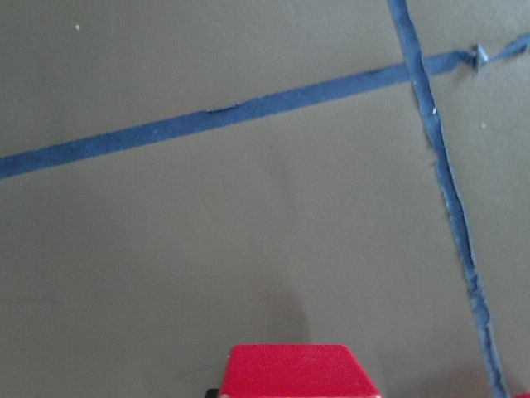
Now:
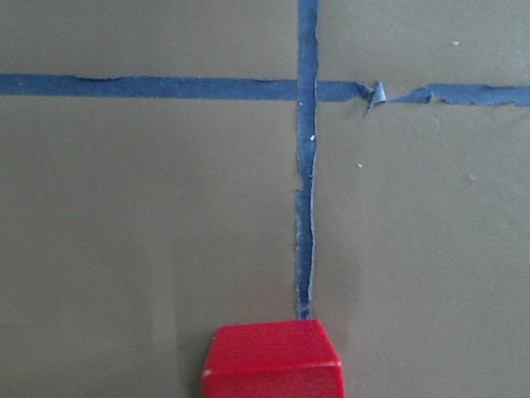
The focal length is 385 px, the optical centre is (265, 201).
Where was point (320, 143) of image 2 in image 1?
[443, 114]
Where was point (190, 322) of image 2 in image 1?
[373, 313]
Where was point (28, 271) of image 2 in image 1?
[207, 308]
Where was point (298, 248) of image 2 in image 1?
[451, 217]
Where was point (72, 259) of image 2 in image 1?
[246, 284]
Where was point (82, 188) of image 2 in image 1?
[237, 214]
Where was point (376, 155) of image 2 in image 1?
[494, 112]
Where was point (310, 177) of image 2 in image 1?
[443, 147]
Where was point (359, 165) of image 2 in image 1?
[483, 125]
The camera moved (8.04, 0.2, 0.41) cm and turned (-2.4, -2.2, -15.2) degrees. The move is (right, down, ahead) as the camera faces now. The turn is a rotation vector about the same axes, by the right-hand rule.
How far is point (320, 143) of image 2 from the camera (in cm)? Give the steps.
Match in image 1: (443, 114)
Lens distortion: small
Without the rotation = (443, 114) rotated by (2.4, 2.2, 15.2) degrees = (482, 149)
Shift in x = 482 - 320 = 162 px
Pixels from centre = 482 - 265 = 217 px
Depth = (focal length * move right - pixels from centre * move ahead) / shift = (385 * 8.04 - 217 * 0.41) / 162 = (3095.4 - 88.97) / 162 = 3006.43 / 162 = 18.6 cm
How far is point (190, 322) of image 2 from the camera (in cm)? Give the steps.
Match in image 1: (373, 313)
Lens distortion: small
Without the rotation = (373, 313) rotated by (2.4, 2.2, 15.2) degrees = (356, 323)
Shift in x = 356 - 190 = 166 px
Pixels from centre = 356 - 265 = 91 px
Depth = (focal length * move right - pixels from centre * move ahead) / shift = (385 * 8.04 - 91 * 0.41) / 166 = (3095.4 - 37.31) / 166 = 3058.09 / 166 = 18.4 cm
